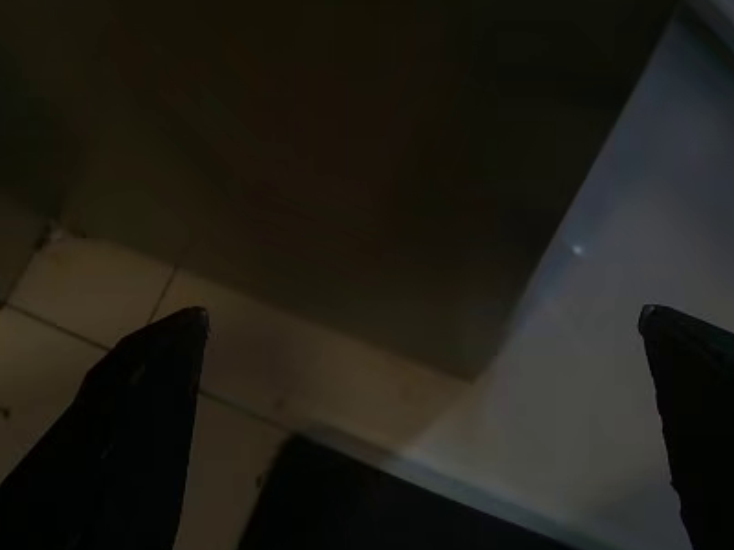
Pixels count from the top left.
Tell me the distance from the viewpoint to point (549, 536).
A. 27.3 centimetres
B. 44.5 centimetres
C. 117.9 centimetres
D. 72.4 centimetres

D

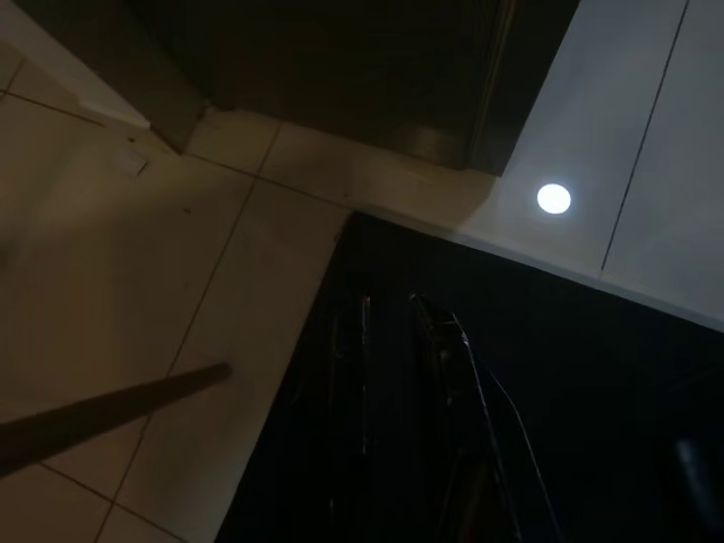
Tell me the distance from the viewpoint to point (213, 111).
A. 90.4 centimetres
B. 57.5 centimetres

A

